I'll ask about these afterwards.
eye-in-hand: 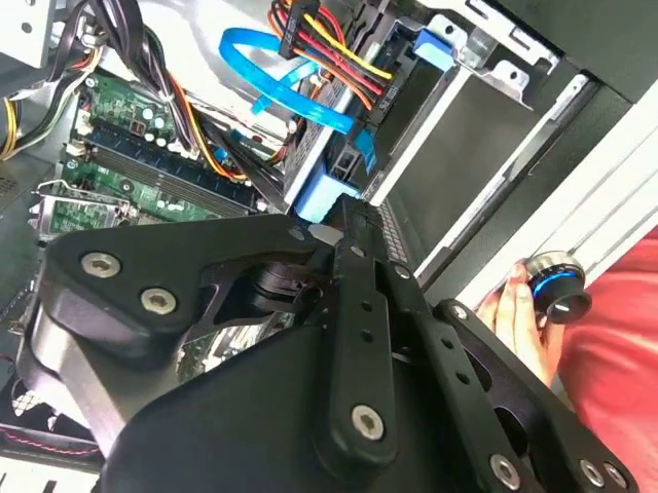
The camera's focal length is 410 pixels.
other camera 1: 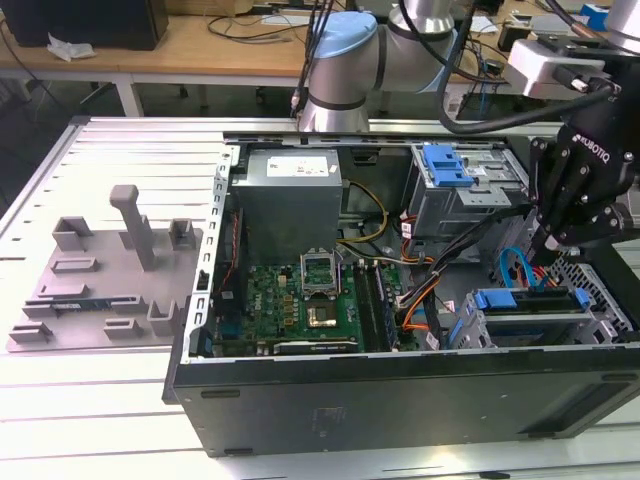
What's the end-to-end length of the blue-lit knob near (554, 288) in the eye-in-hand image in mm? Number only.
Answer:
76
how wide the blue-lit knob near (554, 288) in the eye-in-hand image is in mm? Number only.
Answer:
54
